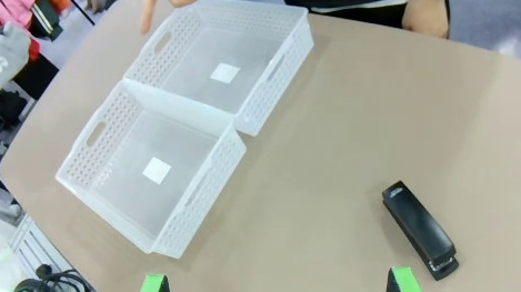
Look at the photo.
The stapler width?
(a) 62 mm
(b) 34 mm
b
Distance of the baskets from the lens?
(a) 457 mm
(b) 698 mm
b
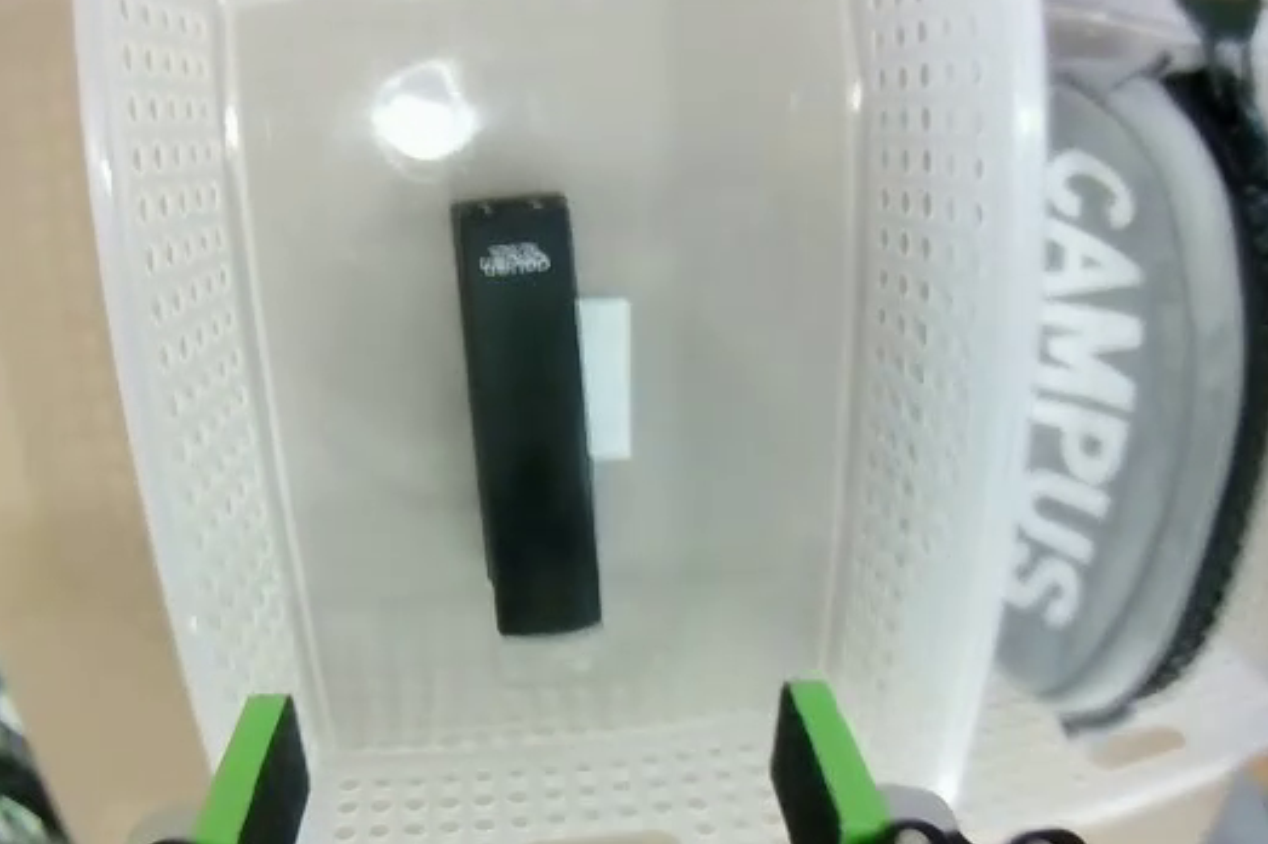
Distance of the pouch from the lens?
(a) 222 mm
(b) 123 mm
a
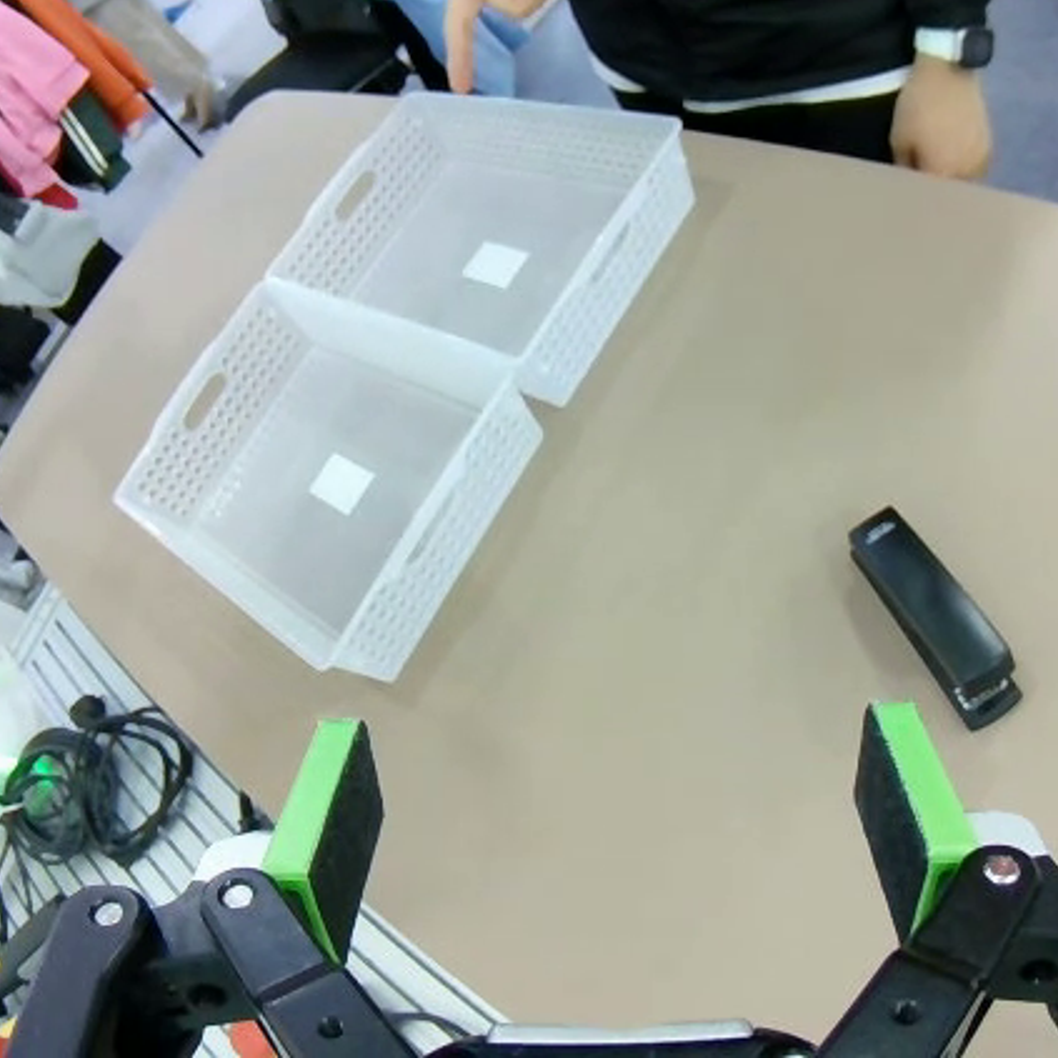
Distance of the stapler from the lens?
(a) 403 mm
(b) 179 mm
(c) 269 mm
a
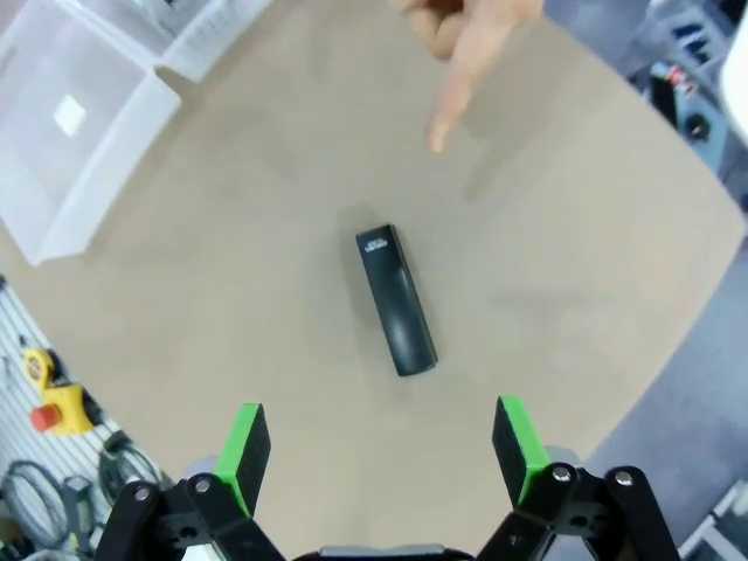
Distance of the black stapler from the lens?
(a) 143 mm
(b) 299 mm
b
